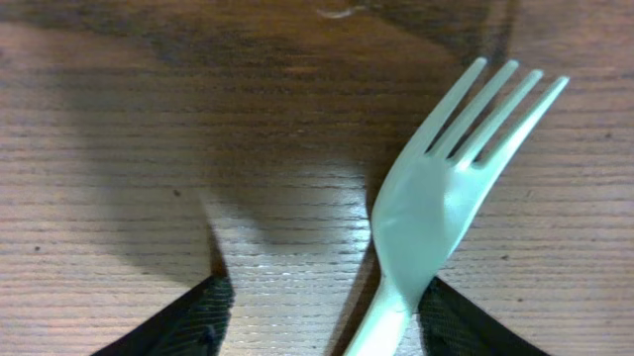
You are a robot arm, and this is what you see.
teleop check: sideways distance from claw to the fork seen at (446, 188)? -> Close to 3.2 cm to the right.
